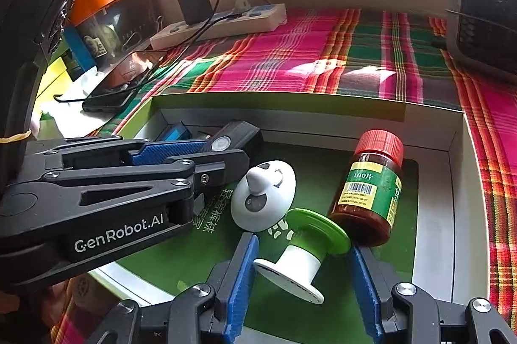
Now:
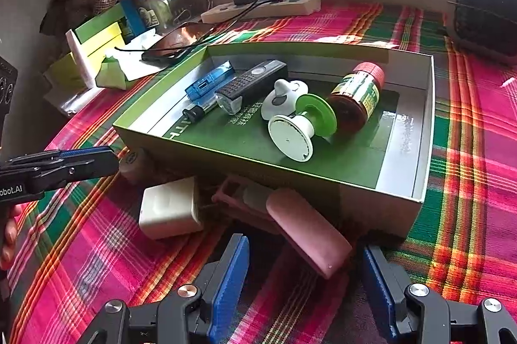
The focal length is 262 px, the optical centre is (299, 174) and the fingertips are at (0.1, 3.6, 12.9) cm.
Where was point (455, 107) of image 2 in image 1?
[482, 170]
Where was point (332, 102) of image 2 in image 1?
[342, 219]
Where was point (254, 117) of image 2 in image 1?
[224, 217]
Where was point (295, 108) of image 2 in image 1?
[284, 223]
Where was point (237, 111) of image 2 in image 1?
[200, 211]
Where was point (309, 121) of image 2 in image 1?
[310, 254]
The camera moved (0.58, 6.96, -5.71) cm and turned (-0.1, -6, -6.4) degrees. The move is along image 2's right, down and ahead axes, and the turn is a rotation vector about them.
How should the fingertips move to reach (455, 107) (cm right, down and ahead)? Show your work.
Match in image 1: (482, 170)
Lens distortion: too large to triangulate
Depth ≈ 19.1 cm
Right of the camera ≈ 13.4 cm
Down from the camera ≈ -5.8 cm
Offset = (right, down, depth) - fingertips = (13.4, -5.8, 19.1) - (0.1, 3.6, 12.9) = (13.3, -9.4, 6.2) cm
Would the fingertips close on that exact spot? no
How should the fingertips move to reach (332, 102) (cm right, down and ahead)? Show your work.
Match in image 1: (342, 219)
Lens distortion: small
With the camera's turn undone = (342, 219) rotated by (0.1, 6, 6.4) degrees = (365, 226)
Shift in y = 226 - 102 = 124 px
Pixels from centre = 226 - 174 = 52 px
Depth = (focal length × move down - pixels from centre × move ahead) / shift = (262 × 6.96 - 52 × (-5.71)) / 124 = (1823.52 - (-296.92)) / 124 = 2120.44 / 124 = 17.1 cm
Right of the camera ≈ 2.2 cm
Down from the camera ≈ -4.9 cm
Offset = (right, down, depth) - fingertips = (2.2, -4.9, 17.1) - (0.1, 3.6, 12.9) = (2.1, -8.5, 4.2) cm
Would the fingertips close on that exact spot? no
